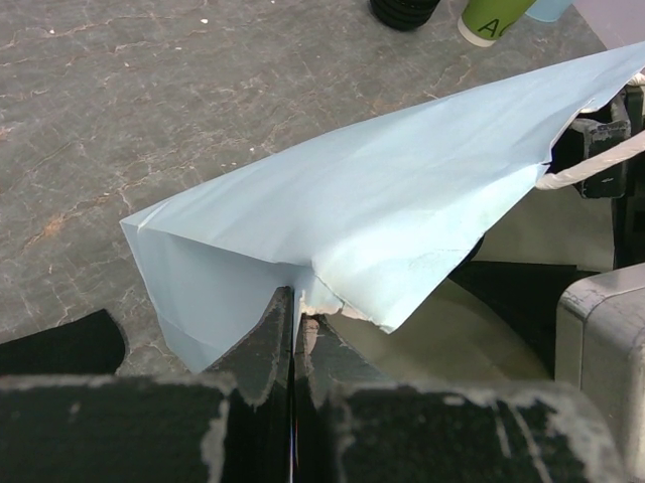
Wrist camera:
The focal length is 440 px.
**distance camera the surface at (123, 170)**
Around 0.385 m.

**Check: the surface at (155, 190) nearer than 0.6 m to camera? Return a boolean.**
True

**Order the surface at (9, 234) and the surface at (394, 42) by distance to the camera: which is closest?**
The surface at (9, 234) sits closer.

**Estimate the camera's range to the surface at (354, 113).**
Close to 0.499 m.

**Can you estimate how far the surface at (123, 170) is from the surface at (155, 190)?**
About 0.035 m apart.

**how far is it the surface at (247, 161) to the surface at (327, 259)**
Around 0.324 m.

